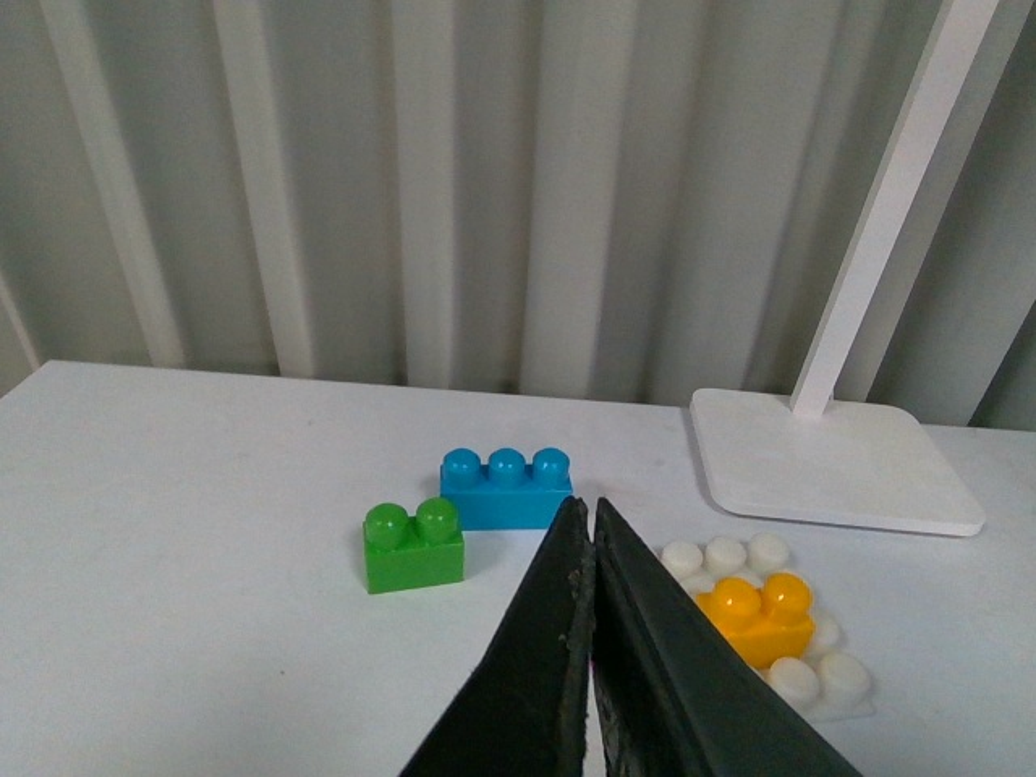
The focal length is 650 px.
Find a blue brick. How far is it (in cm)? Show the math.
Location: (505, 492)
Edge pixels: (441, 489), (572, 489)
Size in the image = 572 − 441 = 131 px
Actual size ≈ 9.6 cm
Depth = focal length × actual size / size in the image = 650 × 9.6 / 131 = 47.6 cm
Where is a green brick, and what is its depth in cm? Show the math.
Location: (415, 551)
Edge pixels: (365, 550), (461, 538)
Size in the image = √((461 − 365)² + (550 − 538)²) = 97 px
Actual size ≈ 6.2 cm
Depth = focal length × actual size / size in the image = 650 × 6.2 / 97 = 41.5 cm
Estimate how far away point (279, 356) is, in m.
0.688
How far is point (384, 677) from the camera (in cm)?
38.6
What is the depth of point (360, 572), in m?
0.451
